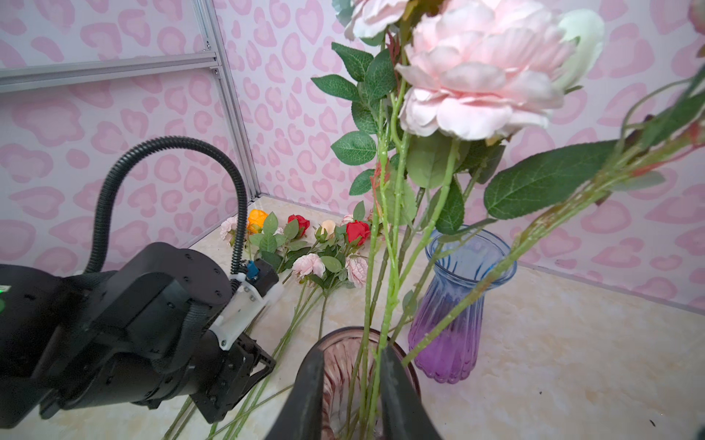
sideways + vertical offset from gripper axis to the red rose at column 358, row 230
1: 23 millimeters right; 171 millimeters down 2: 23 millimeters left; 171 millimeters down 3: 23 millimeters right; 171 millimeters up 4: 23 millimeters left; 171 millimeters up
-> 1: 23 millimeters right; 171 millimeters down
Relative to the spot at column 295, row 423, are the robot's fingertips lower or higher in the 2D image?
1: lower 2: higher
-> 2: higher
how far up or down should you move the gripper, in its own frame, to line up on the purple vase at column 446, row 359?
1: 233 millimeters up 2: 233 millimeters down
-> 2: 233 millimeters down
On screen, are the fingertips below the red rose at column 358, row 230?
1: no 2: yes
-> 2: yes
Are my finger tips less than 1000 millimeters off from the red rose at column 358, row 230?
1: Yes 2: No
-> 1: Yes
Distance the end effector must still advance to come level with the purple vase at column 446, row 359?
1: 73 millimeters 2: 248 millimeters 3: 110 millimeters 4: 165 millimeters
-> 4: 165 millimeters
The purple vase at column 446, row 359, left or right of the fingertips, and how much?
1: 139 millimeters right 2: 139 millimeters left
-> 1: 139 millimeters right
